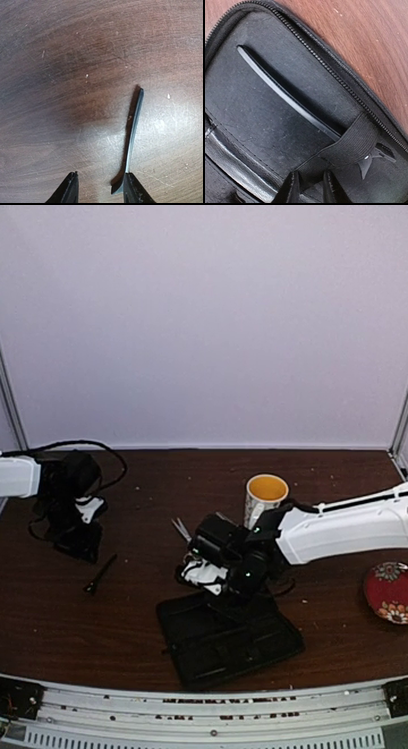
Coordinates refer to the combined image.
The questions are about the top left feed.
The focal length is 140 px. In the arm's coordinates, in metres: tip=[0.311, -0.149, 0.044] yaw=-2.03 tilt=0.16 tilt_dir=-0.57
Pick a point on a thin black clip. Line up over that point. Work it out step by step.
Thin black clip: pixel (132, 135)
Where the gripper would land: (100, 151)
Offset right in the picture ≈ 0.029 m
Offset up in the picture ≈ 0.016 m
Picture right, in the arm's axes = (cos(yaw), sin(yaw)) = (cos(-2.03), sin(-2.03)) = (-0.443, -0.896)
Picture up, in the arm's axes = (-sin(yaw), cos(yaw)) = (0.896, -0.443)
Move = offset right × picture right + offset up × picture up = 0.029 × (-0.443, -0.896) + 0.016 × (0.896, -0.443) = (0.001, -0.033) m
Goal = tip + move = (0.311, -0.149) + (0.001, -0.033) = (0.312, -0.182) m
Length of the move = √(0.001² + (-0.033)²) = 0.033 m
Lined up to begin with (within 0.02 m)? 0.033 ≥ 0.02, so no
